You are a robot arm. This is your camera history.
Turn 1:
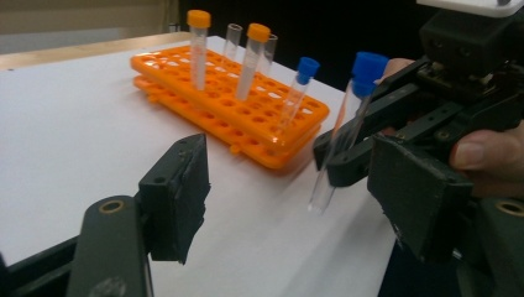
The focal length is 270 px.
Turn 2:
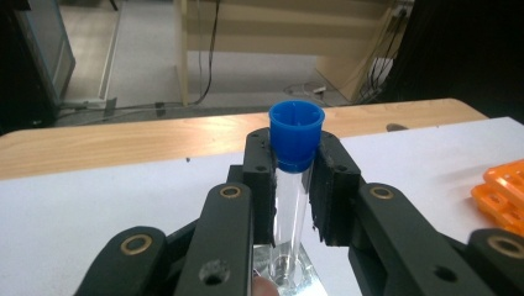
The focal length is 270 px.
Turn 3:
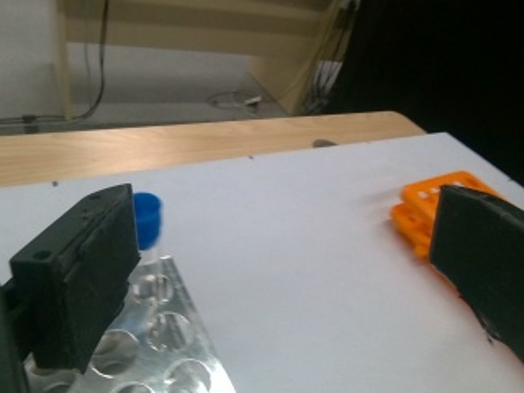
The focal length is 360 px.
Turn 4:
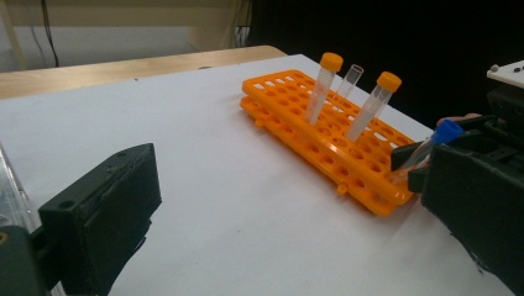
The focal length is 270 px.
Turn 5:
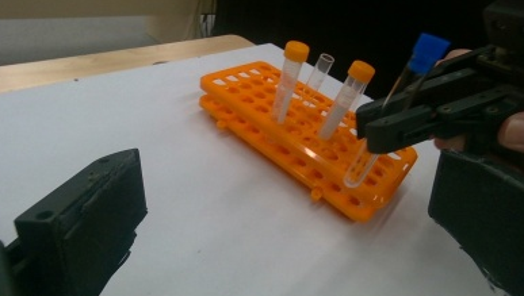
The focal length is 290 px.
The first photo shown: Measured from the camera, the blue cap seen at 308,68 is 22.8 centimetres away.
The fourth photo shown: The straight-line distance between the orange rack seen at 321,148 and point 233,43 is 177.3 centimetres.
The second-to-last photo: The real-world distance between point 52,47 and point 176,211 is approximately 148.9 centimetres.
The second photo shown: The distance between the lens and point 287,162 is 9.5 centimetres.
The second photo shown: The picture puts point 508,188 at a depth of 26.8 centimetres.
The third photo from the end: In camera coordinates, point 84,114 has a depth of 151.7 centimetres.
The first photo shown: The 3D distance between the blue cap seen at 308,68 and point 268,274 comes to 17.0 centimetres.
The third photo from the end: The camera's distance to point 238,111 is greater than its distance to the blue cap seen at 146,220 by 177.4 centimetres.
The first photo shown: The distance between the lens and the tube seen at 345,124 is 15.5 centimetres.
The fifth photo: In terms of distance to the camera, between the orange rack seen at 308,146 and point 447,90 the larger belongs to the orange rack seen at 308,146.
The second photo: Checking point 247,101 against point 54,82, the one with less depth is point 54,82.
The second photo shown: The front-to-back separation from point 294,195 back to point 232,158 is 20.2 centimetres.
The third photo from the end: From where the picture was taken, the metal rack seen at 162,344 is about 15.0 centimetres away.
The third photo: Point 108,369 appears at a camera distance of 13.6 centimetres.
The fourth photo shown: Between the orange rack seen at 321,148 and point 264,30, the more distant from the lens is point 264,30.
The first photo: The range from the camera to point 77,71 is 38.3 centimetres.
